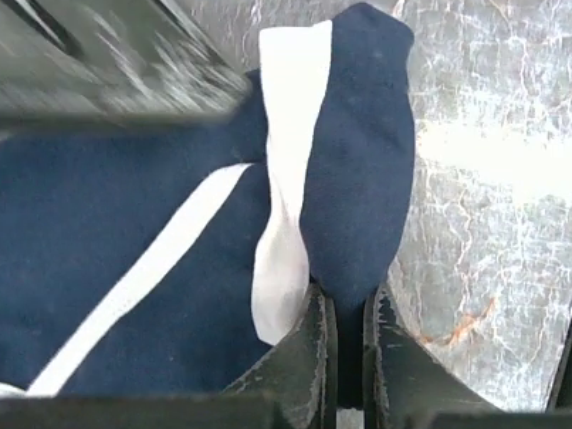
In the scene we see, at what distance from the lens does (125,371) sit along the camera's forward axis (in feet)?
0.53

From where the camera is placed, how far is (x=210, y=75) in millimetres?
129

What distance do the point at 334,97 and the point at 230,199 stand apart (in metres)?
0.04

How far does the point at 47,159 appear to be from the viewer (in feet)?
0.56

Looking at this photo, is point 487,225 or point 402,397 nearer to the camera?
point 402,397

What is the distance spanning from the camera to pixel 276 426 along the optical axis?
0.04 meters

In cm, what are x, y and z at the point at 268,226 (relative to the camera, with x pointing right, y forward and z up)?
(-0.4, 15.3, -0.3)

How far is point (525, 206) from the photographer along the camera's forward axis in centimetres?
15.0

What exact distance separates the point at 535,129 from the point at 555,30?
2.9 centimetres

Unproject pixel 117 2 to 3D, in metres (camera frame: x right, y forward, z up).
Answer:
(-0.033, 0.117, 0.042)

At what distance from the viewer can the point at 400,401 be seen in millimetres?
73

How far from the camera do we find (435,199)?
15.5 cm

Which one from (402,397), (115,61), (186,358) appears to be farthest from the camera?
(186,358)

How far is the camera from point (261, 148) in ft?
0.52

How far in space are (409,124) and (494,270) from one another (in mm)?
48

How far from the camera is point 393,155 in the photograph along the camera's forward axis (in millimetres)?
144

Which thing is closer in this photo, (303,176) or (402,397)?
(402,397)

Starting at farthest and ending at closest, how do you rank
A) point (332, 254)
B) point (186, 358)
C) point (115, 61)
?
point (186, 358), point (332, 254), point (115, 61)

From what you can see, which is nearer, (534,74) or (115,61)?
(115,61)

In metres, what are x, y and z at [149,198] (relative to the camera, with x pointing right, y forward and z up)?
(-0.038, 0.166, 0.005)

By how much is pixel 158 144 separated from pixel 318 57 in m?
0.05

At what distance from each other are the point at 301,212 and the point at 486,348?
65 millimetres

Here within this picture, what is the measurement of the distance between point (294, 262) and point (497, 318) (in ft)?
0.20
